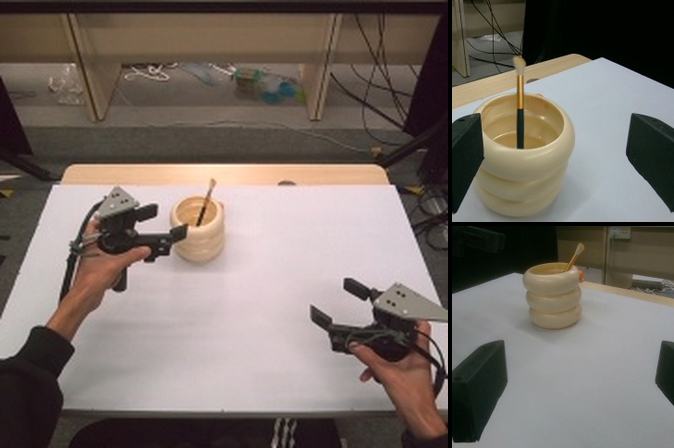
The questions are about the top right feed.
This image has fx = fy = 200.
<question>What's the distance to the spot at 526,179 from the camera position in inches? No need to be exact.</question>
<answer>approximately 7 inches</answer>
<question>For my depth test, please say which of the spot at 470,53 and the holder at 522,170 is the farther object.</question>
<answer>the spot at 470,53</answer>
<question>Compute the depth of the spot at 467,157 in camera coordinates. Answer in inches. No need to be exact.</question>
<answer>approximately 3 inches</answer>
<question>Is the spot at 493,167 nearer to the camera than the spot at 607,105, or the other way round?</question>
<answer>the spot at 493,167</answer>
<question>Let me know the depth of the spot at 671,122. Answer in inches. No need to be exact.</question>
<answer>approximately 16 inches</answer>
